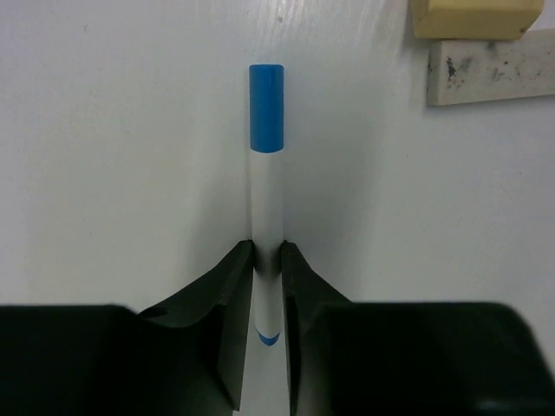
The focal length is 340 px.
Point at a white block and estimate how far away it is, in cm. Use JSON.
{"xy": [469, 71], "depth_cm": 11.0}
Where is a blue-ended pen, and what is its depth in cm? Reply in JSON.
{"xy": [264, 75], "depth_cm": 11.2}
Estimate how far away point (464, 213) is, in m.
0.14
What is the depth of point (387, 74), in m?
0.12
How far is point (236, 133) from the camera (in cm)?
13.1
